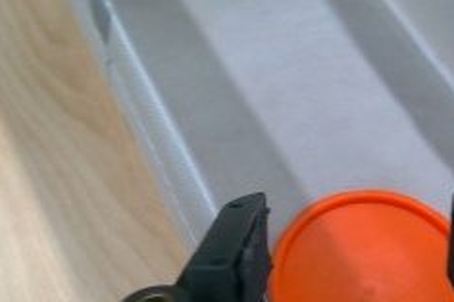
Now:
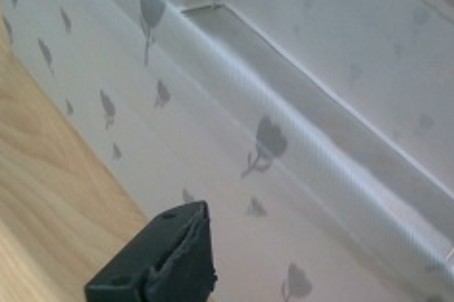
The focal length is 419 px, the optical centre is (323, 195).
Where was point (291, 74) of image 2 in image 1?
[385, 23]
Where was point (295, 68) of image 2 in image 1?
[392, 15]
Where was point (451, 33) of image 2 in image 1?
out of view
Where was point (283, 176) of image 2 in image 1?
out of view
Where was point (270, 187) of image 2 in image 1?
out of view
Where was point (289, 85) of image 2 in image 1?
[378, 40]
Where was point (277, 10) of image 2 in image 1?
out of view
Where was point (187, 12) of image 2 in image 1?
out of view
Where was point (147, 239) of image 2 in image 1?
on the gripper
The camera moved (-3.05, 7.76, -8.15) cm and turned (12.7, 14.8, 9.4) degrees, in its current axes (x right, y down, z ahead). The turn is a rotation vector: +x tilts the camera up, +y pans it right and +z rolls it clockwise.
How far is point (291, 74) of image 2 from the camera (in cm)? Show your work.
Match in image 1: (385, 23)
Lens distortion: small
Without the rotation = (385, 23) rotated by (-12.7, -14.8, -9.4) degrees = (256, 125)
Disparity in y = 125 − 74 = 51 px
Pixels from centre = 125 − 195 = -70 px
Depth = (focal length × move down − pixels from centre × move ahead) ÷ disparity = (419 × 7.76 − (-70) × (-8.15)) ÷ 51 = (3251.44 − 570.5) ÷ 51 = 2680.94 ÷ 51 = 52.6 cm
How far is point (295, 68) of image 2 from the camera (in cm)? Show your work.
Match in image 1: (392, 15)
Lens distortion: small
Without the rotation = (392, 15) rotated by (-12.7, -14.8, -9.4) degrees = (261, 118)
Disparity in y = 118 − 68 = 50 px
Pixels from centre = 118 − 195 = -77 px
Depth = (focal length × move down − pixels from centre × move ahead) ÷ disparity = (419 × 7.76 − (-77) × (-8.15)) ÷ 50 = (3251.44 − 627.55) ÷ 50 = 2623.89 ÷ 50 = 52.5 cm
